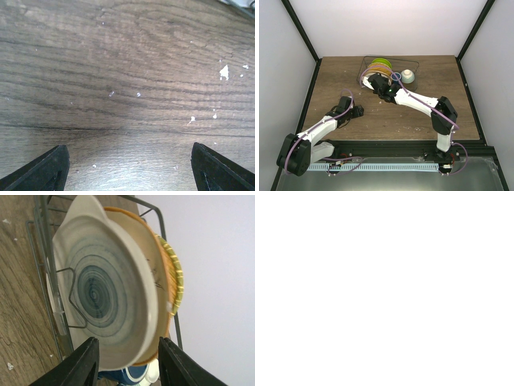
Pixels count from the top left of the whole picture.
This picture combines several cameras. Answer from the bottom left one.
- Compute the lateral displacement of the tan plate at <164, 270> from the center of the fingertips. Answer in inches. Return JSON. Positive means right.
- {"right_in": 1.3}
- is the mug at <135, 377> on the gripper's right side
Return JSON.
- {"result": true}
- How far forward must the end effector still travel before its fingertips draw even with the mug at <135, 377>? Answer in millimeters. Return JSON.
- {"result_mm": 85}
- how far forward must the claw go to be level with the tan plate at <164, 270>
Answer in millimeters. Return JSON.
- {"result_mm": 69}
